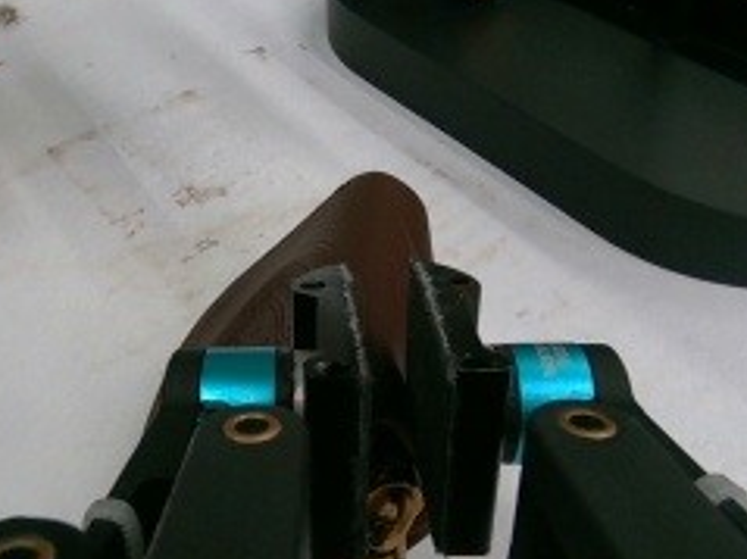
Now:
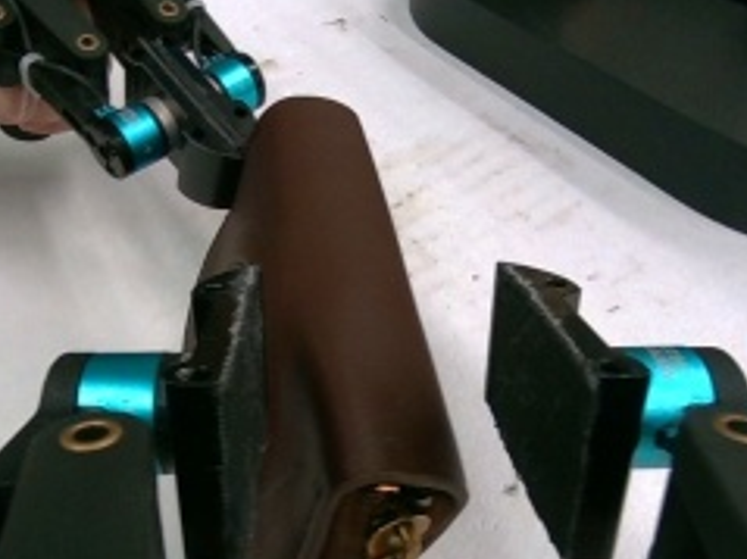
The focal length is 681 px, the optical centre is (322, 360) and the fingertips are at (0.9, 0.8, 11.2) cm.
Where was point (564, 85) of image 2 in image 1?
[483, 122]
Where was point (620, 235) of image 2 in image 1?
[544, 270]
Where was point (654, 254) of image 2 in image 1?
[577, 288]
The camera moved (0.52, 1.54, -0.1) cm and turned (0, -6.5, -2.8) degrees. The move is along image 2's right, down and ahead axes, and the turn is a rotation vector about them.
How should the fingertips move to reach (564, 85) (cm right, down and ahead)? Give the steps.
Same point in image 1: (483, 122)
Lens distortion: small
Without the rotation = (483, 122) rotated by (0, 6.5, 2.8) degrees = (579, 124)
Disparity in y = 124 - 85 = 39 px
Pixels from centre = 124 - 360 = -236 px
Depth = (focal length * move down - pixels from centre * move ahead) / disparity = (681 * 1.54 - (-236) * (-0.1)) / 39 = (1048.74 - 23.6) / 39 = 1025.14 / 39 = 26.3 cm
Right of the camera = (x - centre x) * depth / focal length = (564 - 322) * 26.3 / 681 = 9.3 cm
Down from the camera = (y - centre y) * depth / focal length = (85 - 360) * 26.3 / 681 = -10.6 cm
From the fingertips = (right, down, depth) - fingertips = (9.3, -10.6, 26.3) - (0.9, 0.8, 11.2) = (8.4, -11.4, 15.1) cm
If I closed now, would that point be between the fingertips? no
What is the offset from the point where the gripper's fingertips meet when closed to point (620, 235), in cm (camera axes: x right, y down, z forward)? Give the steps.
Same point in image 1: (544, 270)
Lens distortion: small
Without the rotation = (544, 270) rotated by (0, 6.5, 2.8) degrees = (638, 279)
Disparity in y = 279 - 235 = 44 px
Pixels from centre = 279 - 360 = -81 px
Depth = (focal length * move down - pixels from centre * move ahead) / disparity = (681 * 1.54 - (-81) * (-0.1)) / 44 = (1048.74 - 8.1) / 44 = 1040.64 / 44 = 23.7 cm
Right of the camera = (x - centre x) * depth / focal length = (620 - 322) * 23.7 / 681 = 10.4 cm
Down from the camera = (y - centre y) * depth / focal length = (235 - 360) * 23.7 / 681 = -4.4 cm
From the fingertips = (right, down, depth) - fingertips = (10.4, -4.4, 23.7) - (0.9, 0.8, 11.2) = (9.5, -5.2, 12.5) cm
If I closed now, would that point be between the fingertips? no
